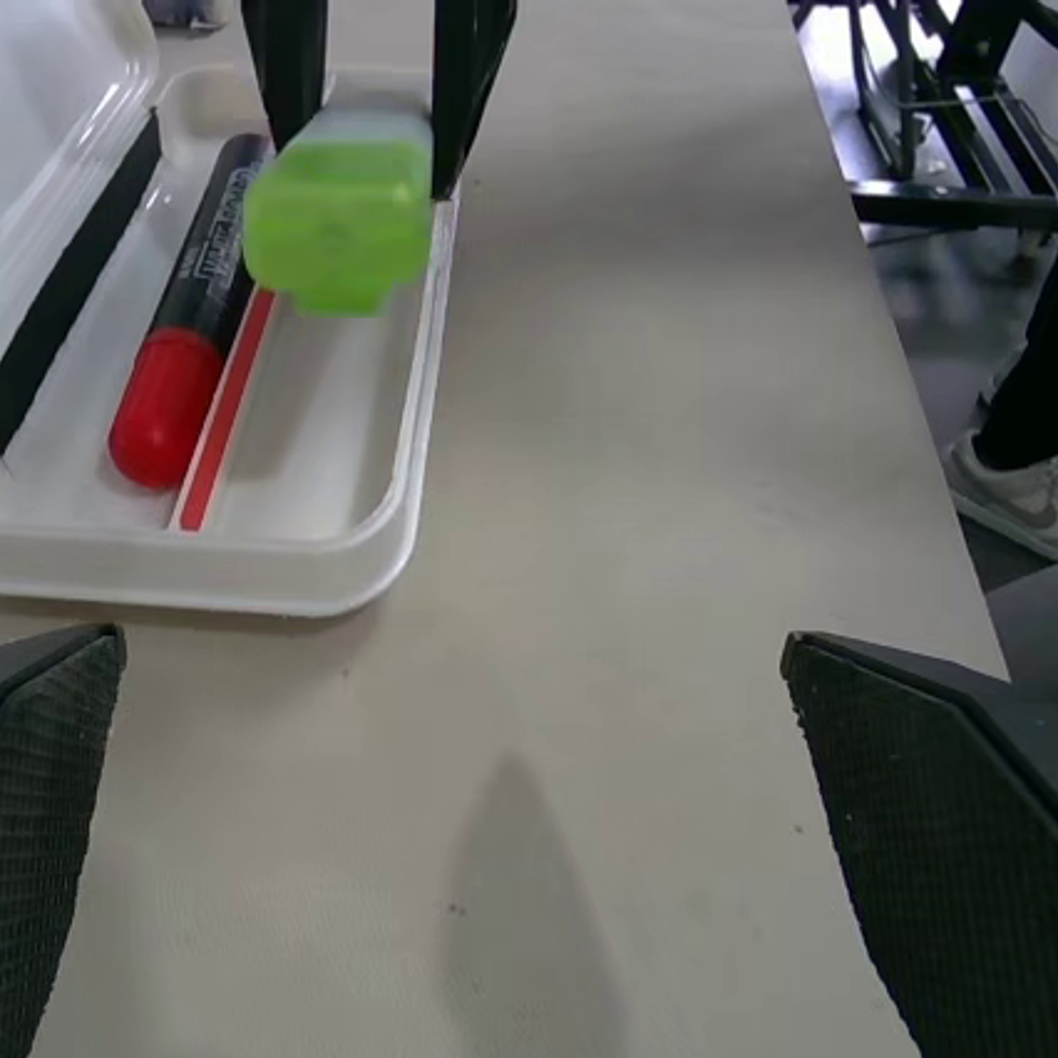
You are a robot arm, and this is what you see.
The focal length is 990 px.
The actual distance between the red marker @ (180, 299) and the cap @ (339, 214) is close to 55 mm.
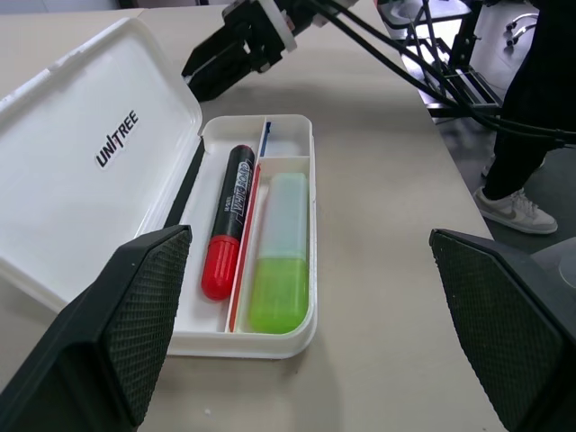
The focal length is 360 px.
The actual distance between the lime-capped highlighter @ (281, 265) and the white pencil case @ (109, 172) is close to 92 mm.
